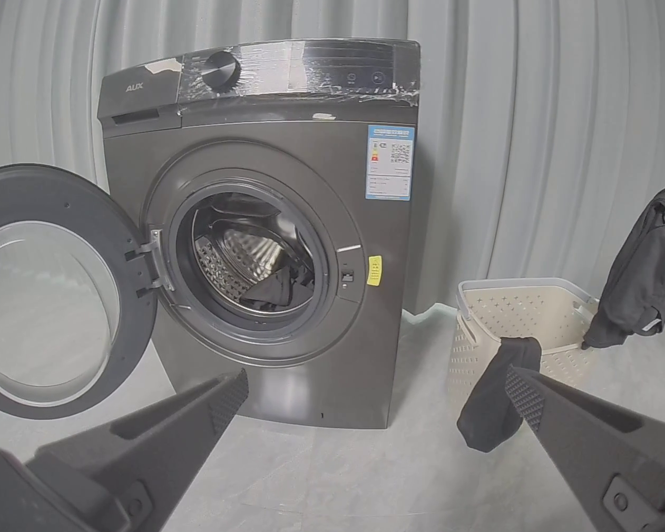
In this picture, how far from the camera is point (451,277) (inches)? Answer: Depth: 42.9 inches.
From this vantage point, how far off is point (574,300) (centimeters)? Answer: Roughly 61.0 centimeters from the viewpoint.
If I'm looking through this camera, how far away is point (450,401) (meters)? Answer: I'd estimate 0.719 meters.
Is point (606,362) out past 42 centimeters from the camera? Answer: Yep
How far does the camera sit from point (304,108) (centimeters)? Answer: It's about 35.8 centimeters away.
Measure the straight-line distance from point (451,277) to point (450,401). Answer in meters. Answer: My estimate is 0.535 meters.
